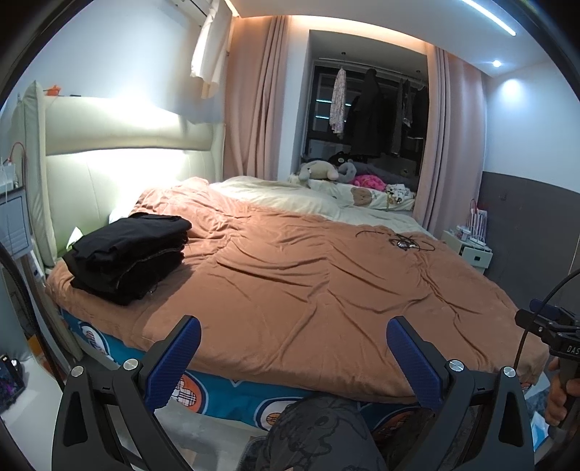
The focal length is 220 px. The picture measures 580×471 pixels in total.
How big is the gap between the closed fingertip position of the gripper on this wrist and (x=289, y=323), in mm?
315

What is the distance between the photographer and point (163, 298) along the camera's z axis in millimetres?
433

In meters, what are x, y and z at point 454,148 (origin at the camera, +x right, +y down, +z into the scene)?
(1.394, -0.851, 1.377)

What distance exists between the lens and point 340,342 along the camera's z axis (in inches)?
15.15

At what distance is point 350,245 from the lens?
865 millimetres

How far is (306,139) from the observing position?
2.399 m

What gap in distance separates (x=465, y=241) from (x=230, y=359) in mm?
1906

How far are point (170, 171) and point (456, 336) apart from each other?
149.8cm

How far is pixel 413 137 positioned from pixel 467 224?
3.365 feet

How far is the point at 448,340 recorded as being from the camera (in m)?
0.382

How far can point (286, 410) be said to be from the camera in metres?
0.355

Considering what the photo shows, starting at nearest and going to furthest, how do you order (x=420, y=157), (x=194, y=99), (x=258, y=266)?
1. (x=258, y=266)
2. (x=194, y=99)
3. (x=420, y=157)

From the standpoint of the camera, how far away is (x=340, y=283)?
0.601 meters

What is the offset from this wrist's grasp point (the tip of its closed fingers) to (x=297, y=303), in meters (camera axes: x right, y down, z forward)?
(0.016, 0.090, 0.363)

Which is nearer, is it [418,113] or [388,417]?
[388,417]

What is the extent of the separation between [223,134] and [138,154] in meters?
0.976

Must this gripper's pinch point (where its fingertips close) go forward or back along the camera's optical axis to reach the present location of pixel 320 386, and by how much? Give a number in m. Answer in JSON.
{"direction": "forward", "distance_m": 0.184}

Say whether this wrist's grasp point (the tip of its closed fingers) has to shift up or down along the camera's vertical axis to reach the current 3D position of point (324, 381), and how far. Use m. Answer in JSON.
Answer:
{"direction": "down", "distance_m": 0.181}

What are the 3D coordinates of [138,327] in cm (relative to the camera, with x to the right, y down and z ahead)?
(-29.1, 15.1, 33.5)

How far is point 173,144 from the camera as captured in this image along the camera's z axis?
114.7cm

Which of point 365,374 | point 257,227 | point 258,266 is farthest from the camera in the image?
point 257,227

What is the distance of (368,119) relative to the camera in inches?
69.10

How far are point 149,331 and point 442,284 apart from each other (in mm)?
841

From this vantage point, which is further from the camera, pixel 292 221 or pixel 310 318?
pixel 292 221

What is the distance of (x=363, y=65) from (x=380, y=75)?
23.3 cm

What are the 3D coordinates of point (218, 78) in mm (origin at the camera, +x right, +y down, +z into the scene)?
(-528, -1246, 1226)

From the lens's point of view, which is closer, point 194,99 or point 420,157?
point 194,99
